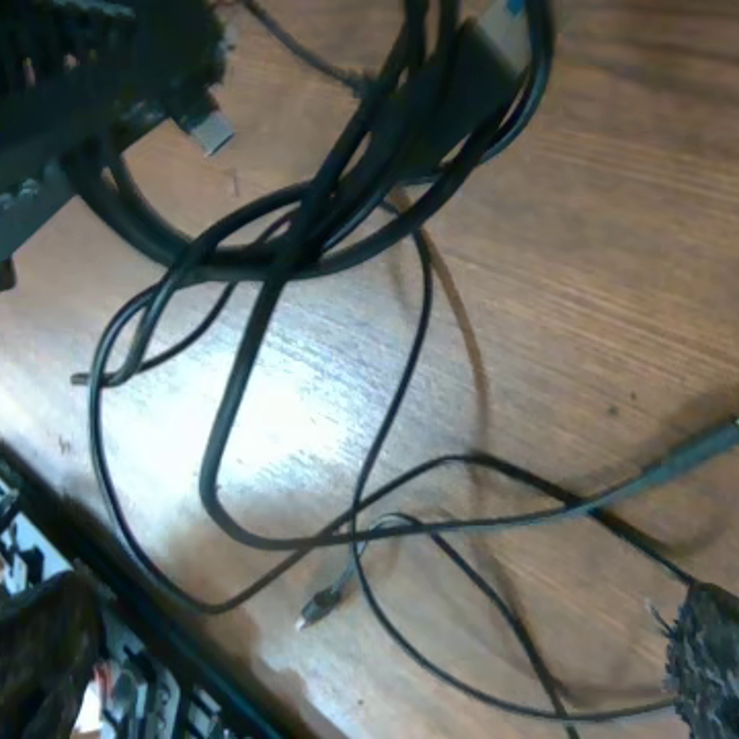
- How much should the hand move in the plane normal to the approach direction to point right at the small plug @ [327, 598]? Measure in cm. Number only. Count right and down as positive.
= (-3.2, 15.9)
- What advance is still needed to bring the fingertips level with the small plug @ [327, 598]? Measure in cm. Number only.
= 16.9
